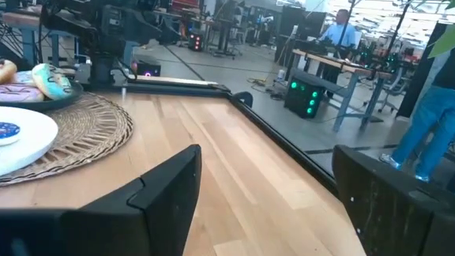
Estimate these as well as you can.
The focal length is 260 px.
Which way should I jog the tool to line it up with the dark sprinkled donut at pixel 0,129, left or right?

left

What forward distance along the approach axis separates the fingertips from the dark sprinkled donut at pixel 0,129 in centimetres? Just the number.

24.1

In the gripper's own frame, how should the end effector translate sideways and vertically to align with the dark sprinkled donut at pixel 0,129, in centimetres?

35.6 left / 9.2 down

